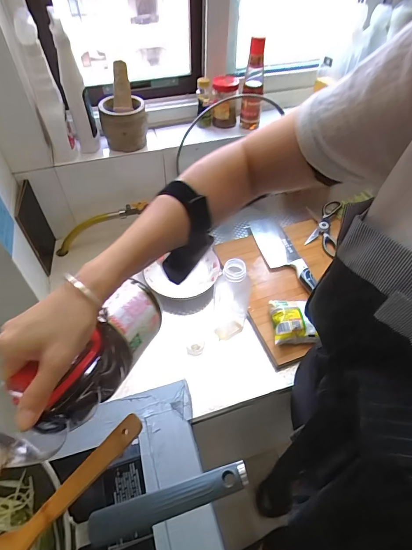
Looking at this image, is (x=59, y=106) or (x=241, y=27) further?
(x=241, y=27)

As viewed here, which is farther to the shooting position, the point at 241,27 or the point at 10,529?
the point at 241,27

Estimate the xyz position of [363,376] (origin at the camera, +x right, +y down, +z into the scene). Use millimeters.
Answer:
(152, 98, 324)

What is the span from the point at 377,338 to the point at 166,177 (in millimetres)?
680

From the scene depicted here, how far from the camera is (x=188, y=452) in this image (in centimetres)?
57.2

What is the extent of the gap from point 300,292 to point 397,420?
1.683ft

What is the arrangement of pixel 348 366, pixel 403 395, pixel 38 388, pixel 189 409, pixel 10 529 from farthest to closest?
pixel 189 409
pixel 10 529
pixel 348 366
pixel 403 395
pixel 38 388

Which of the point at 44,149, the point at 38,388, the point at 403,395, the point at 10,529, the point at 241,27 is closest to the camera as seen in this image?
the point at 38,388

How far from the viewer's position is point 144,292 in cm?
42.2

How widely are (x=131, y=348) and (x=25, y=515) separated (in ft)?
0.99

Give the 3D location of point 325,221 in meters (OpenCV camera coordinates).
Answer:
(0.327, -0.146, 0.916)

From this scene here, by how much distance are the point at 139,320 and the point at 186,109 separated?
2.169 feet

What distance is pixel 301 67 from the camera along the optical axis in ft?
2.87

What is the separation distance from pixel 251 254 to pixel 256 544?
98.6 centimetres

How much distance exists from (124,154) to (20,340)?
0.61 m

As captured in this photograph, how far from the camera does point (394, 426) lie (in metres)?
0.28

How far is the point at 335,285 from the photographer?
34.1cm

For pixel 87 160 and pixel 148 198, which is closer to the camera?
pixel 87 160

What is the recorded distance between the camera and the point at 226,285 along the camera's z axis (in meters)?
0.60

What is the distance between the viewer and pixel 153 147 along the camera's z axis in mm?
898

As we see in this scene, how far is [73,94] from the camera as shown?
69.7 cm

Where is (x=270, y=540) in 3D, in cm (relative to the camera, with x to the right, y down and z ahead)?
(21.4, 87.3, 110.6)

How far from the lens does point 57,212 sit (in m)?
0.84
